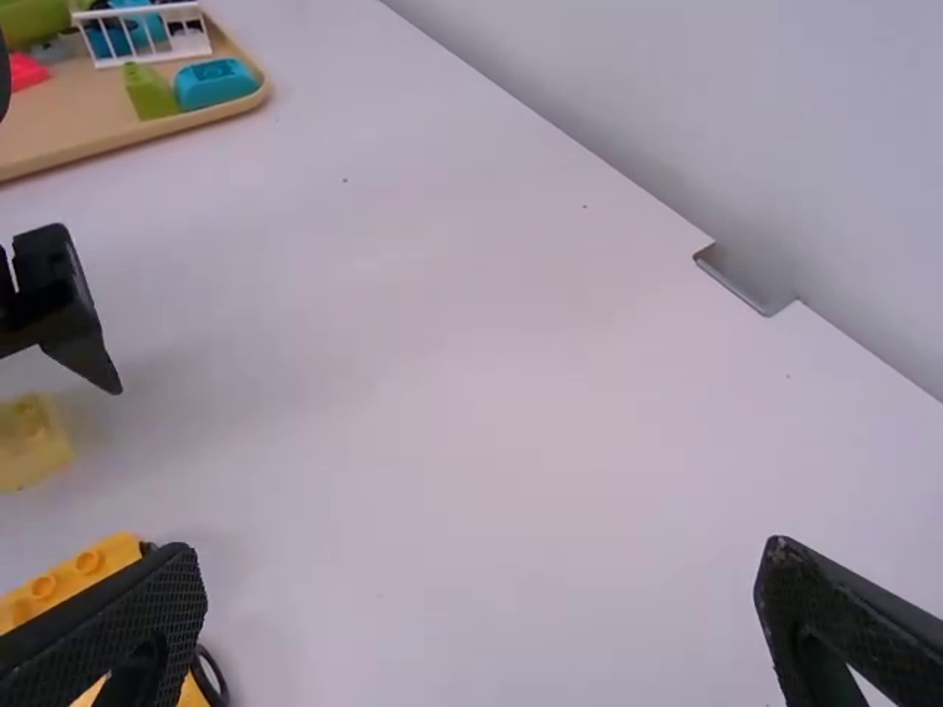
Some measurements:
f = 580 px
[INFO] side shift to align with the yellow block: left by 20 centimeters
[INFO] remaining TCP advance to the yellow block: 15 centimeters
